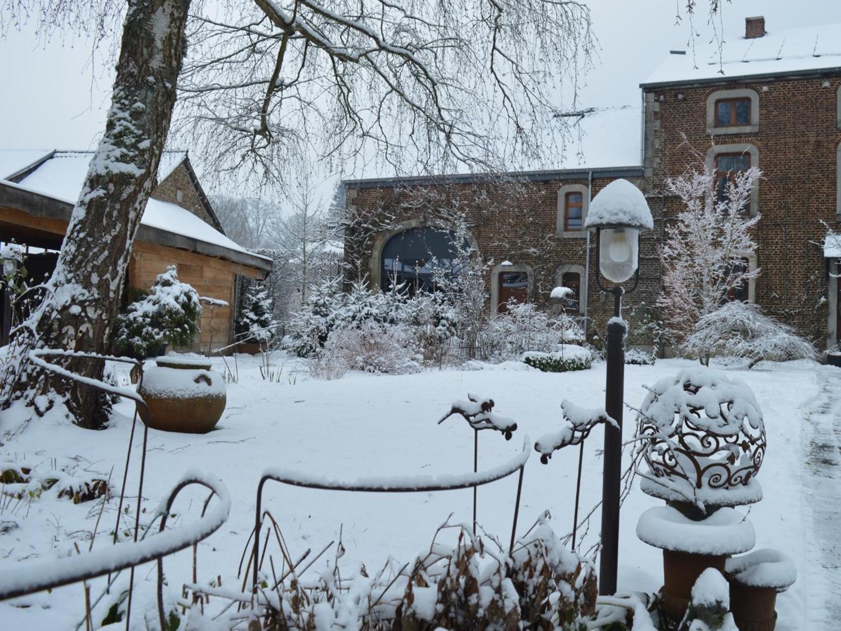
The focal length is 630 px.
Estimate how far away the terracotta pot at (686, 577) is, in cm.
228.7
